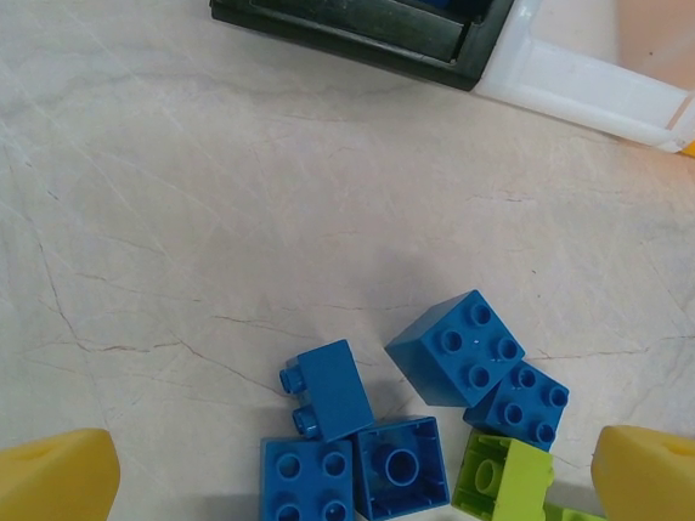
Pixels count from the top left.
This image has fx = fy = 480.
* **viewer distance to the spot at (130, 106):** 8 inches
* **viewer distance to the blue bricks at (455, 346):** 7 inches
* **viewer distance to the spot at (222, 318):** 7 inches
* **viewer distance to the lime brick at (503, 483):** 7 inches
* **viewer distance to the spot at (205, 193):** 8 inches
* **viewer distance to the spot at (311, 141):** 9 inches
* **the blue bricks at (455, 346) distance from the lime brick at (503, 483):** 2 inches
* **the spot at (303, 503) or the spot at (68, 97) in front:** The spot at (303, 503)
